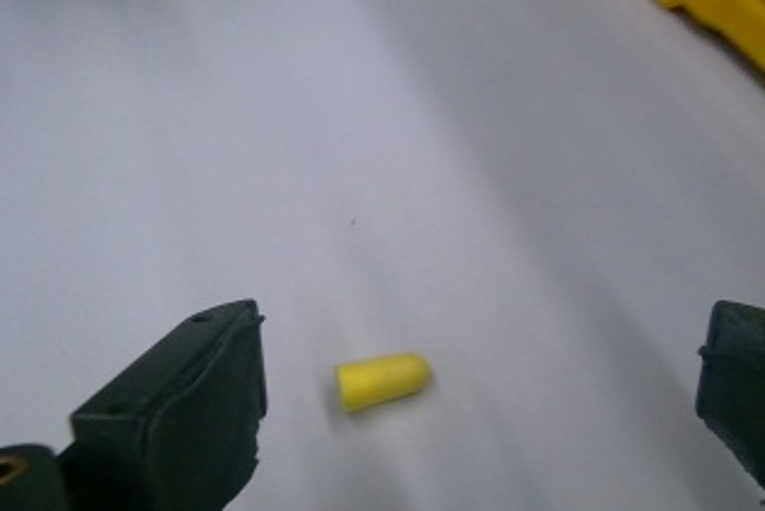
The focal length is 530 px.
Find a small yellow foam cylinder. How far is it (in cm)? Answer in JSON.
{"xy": [376, 381], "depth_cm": 13.6}
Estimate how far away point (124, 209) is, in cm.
17.0
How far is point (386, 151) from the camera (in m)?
0.19
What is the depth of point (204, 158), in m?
0.18
